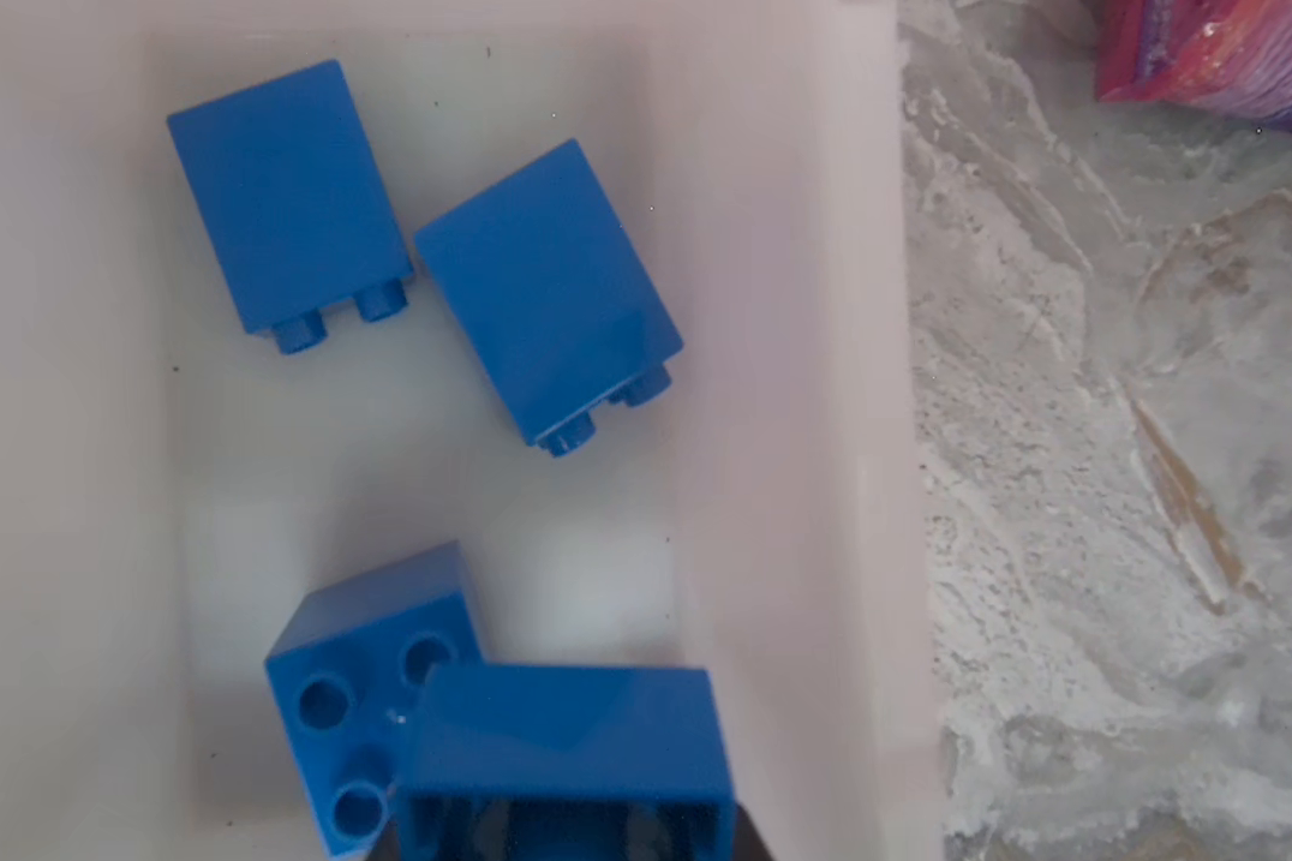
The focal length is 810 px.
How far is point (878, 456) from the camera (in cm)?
9.5
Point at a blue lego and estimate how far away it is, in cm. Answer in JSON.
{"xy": [531, 261], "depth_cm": 13.5}
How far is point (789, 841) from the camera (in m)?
0.114
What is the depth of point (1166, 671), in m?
0.188
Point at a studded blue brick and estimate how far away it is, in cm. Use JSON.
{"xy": [563, 801], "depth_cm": 7.8}
